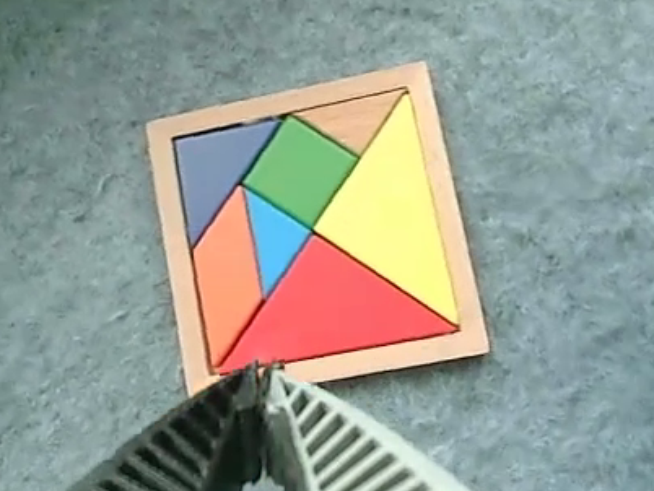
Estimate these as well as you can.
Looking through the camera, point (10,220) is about 32.3 cm away.
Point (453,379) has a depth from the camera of 29.0 cm.
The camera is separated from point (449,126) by 31.0 cm.
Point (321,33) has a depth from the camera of 32.3 cm.
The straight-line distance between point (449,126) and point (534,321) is 8.7 cm.
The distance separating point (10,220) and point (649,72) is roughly 27.7 cm.
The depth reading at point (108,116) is 32.7 cm.
